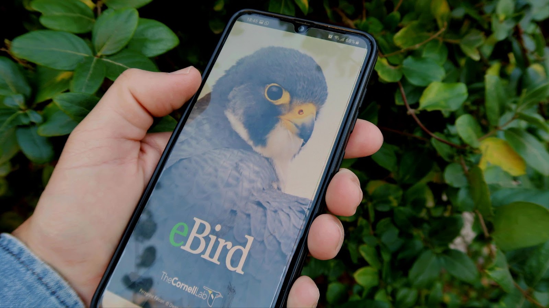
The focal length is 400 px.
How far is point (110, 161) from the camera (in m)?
0.185
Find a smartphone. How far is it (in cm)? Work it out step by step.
Location: (243, 170)
Edges: (162, 306), (331, 25)
Size in pixels = √((331 - 162)² + (306 - 25)²) = 328 px
Actual size ≈ 15.0 cm
Depth = focal length × actual size / size in pixels = 400 × 15.0 / 328 = 18.3 cm
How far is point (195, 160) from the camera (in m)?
0.188
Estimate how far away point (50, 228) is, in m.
0.175
